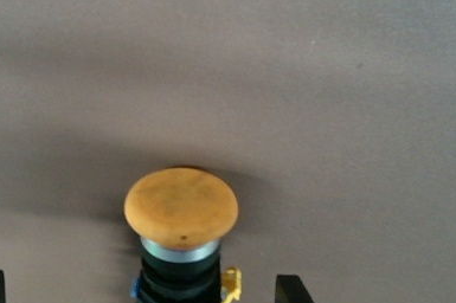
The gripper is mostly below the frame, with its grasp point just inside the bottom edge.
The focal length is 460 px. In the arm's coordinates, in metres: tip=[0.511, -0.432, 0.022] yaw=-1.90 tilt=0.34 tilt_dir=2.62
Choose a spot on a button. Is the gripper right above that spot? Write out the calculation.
Button: pixel (180, 270)
Where the gripper would land: (141, 292)
Error right in the image ≈ 0.015 m
Error up in the image ≈ 0.016 m
Image right, in the arm's axes = (cos(yaw), sin(yaw)) = (cos(-1.90), sin(-1.90)) = (-0.323, -0.946)
Image up, in the arm's axes = (-sin(yaw), cos(yaw)) = (0.946, -0.323)
Move = error right × image right + error up × image up = 0.015 × (-0.323, -0.946) + 0.016 × (0.946, -0.323) = (0.010, -0.019) m
New position = tip + move = (0.511, -0.432) + (0.010, -0.019) = (0.521, -0.451) m
Length of the move = √(0.010² + (-0.019)²) = 0.021 m
Lined up (within 0.02 m)? 0.021 ≥ 0.02, so no
